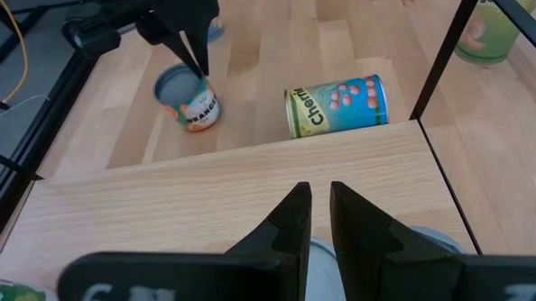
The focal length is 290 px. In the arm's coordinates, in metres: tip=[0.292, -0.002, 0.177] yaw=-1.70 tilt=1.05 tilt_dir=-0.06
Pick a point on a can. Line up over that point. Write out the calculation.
Can: pixel (337, 106)
Where the gripper would land: (325, 263)
Gap right in the image ≈ 0.023 m
Gap up in the image ≈ 0.156 m
Image right, in the arm's axes = (cos(yaw), sin(yaw)) = (cos(-1.70), sin(-1.70)) = (-0.129, -0.992)
Image up, in the arm's axes = (-sin(yaw), cos(yaw)) = (0.992, -0.129)
Move = gap right × image right + gap up × image up = 0.023 × (-0.129, -0.992) + 0.156 × (0.992, -0.129) = (0.152, -0.043) m
Goal = tip + move = (0.292, -0.002) + (0.152, -0.043) = (0.444, -0.045) m
Length of the move = √(0.152² + (-0.043)²) = 0.158 m
Lined up already (within 0.02 m)? 0.158 ≥ 0.02, so no
